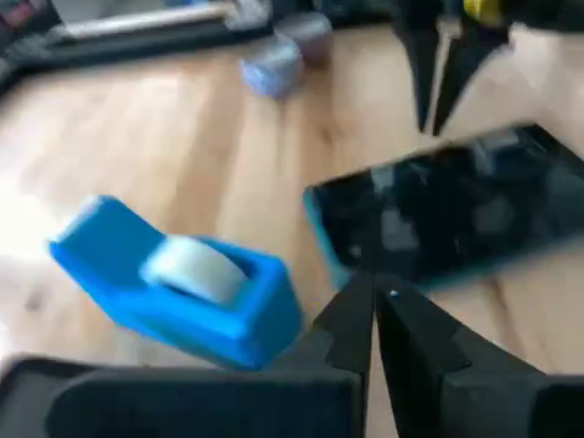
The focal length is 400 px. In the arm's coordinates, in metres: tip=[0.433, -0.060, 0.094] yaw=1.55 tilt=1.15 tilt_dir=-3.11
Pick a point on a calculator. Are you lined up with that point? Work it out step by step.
Calculator: pixel (490, 201)
Where the gripper would land if it went straight down: (383, 421)
Gap right in the picture ≈ 0.084 m
Gap up in the picture ≈ 0.135 m
Picture right, in the arm's axes = (cos(yaw), sin(yaw)) = (cos(1.55), sin(1.55)) = (0.021, 1.000)
Picture up, in the arm's axes = (-sin(yaw), cos(yaw)) = (-1.000, 0.021)
Move = gap right * picture right + gap up * picture up = 0.084 * (0.021, 1.000) + 0.135 * (-1.000, 0.021) = (-0.133, 0.087) m
Goal = tip + move = (0.433, -0.060) + (-0.133, 0.087) = (0.300, 0.027) m
Length of the move = sqrt((-0.133)^2 + 0.087^2) = 0.159 m
Lined up (within 0.02 m)? 0.159 >= 0.02, so no
